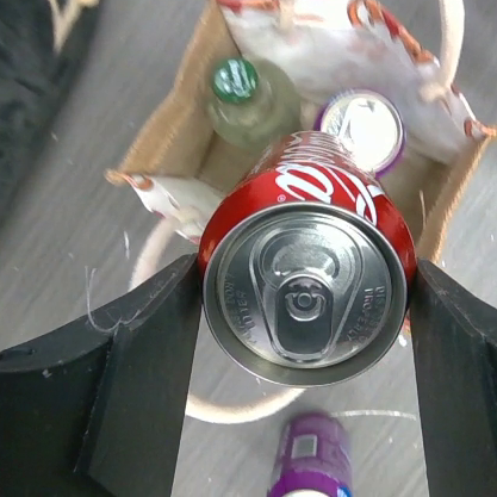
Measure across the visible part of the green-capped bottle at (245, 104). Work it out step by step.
True size ≈ 6.3 cm
Edges: (209, 104), (299, 104)
Size in the image = 299 − 209 = 90 px
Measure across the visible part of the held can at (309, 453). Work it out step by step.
True size ≈ 5.8 cm
Edges: (277, 453), (348, 453)
Size in the image = 348 − 277 = 71 px
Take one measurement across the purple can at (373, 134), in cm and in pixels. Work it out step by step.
True size ≈ 5.9 cm
Edges: (333, 97), (397, 156)
Size in the image = √((397 − 333)² + (156 − 97)²) = 87 px
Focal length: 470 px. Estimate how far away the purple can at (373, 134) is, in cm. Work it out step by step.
Depth = focal length × true size ÷ size in the image = 470 × 5.9 ÷ 87 = 31.9 cm
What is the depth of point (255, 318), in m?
0.127
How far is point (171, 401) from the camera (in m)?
0.112
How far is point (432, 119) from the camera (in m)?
0.321
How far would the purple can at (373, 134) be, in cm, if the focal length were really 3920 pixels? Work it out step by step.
Depth = focal length × true size ÷ size in the image = 3920 × 5.9 ÷ 87 = 265.8 cm
